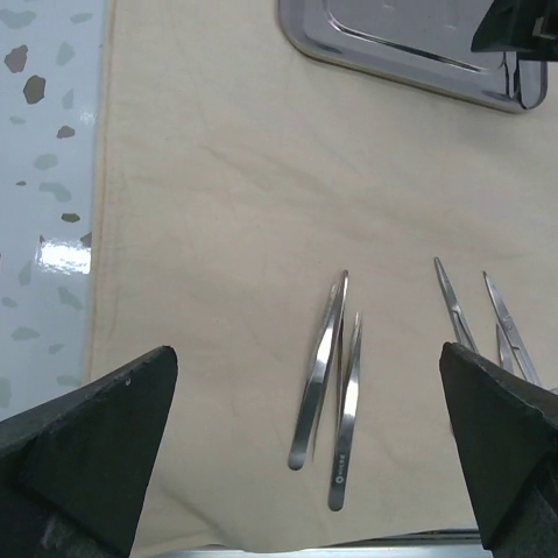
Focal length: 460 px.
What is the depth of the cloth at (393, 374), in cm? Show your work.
True span ≈ 33.5 cm
Opposite edges: (393, 84), (393, 534)
Span in the image = 534 - 84 = 450 px
Distance = focal length · true span / span in the image = 460 · 33.5 / 450 = 34.2 cm
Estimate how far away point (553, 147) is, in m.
0.403
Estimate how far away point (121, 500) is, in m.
0.108
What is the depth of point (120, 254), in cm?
28.5
